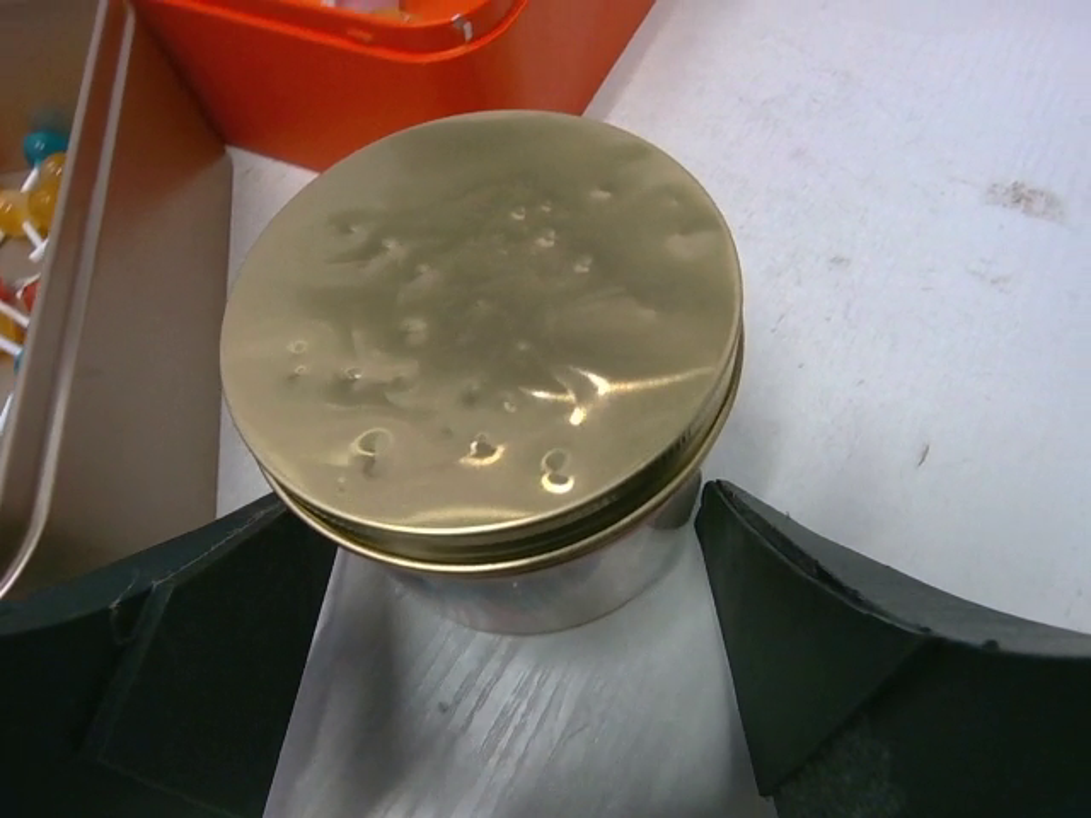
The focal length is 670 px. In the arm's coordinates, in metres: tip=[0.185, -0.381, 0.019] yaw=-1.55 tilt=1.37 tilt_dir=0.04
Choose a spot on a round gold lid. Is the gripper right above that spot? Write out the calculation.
Round gold lid: pixel (483, 328)
Going straight down, the gripper lands at: (519, 493)
Offset right in the picture ≈ 0.003 m
Offset up in the picture ≈ 0.001 m
Picture right, in the arm's axes = (cos(yaw), sin(yaw)) = (cos(-1.55), sin(-1.55)) = (0.021, -1.000)
Picture up, in the arm's axes = (-sin(yaw), cos(yaw)) = (1.000, 0.021)
Move = offset right × picture right + offset up × picture up = 0.003 × (0.021, -1.000) + 0.001 × (1.000, 0.021) = (0.001, -0.003) m
New position = tip + move = (0.185, -0.381) + (0.001, -0.003) = (0.186, -0.384) m
Distance to move = √(0.001² + (-0.003)²) = 0.003 m
Lined up (within 0.02 m)? 0.003 < 0.02, so yes
